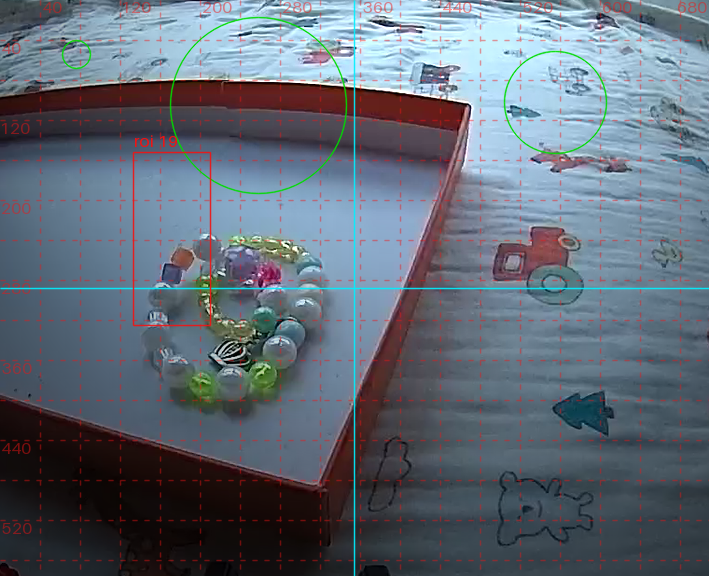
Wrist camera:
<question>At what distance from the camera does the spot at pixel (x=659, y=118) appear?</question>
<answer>~31.7 cm</answer>
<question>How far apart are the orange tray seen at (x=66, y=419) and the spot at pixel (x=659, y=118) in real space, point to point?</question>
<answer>~35.6 cm</answer>
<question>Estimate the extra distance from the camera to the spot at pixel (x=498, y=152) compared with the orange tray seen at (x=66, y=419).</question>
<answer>~15.2 cm</answer>
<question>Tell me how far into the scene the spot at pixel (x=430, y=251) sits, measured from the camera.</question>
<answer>~18.7 cm</answer>
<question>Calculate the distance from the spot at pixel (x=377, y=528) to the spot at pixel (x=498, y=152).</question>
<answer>~20.0 cm</answer>
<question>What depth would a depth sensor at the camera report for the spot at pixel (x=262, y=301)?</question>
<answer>~17.9 cm</answer>
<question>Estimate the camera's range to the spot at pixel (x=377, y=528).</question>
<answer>~13.2 cm</answer>
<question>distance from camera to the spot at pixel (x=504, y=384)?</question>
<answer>~16.6 cm</answer>
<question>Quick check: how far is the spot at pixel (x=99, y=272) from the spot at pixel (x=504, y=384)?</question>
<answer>~15.2 cm</answer>
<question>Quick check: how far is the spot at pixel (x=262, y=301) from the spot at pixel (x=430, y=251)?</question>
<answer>~5.7 cm</answer>
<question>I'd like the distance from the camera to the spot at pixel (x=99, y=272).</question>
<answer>~20.7 cm</answer>
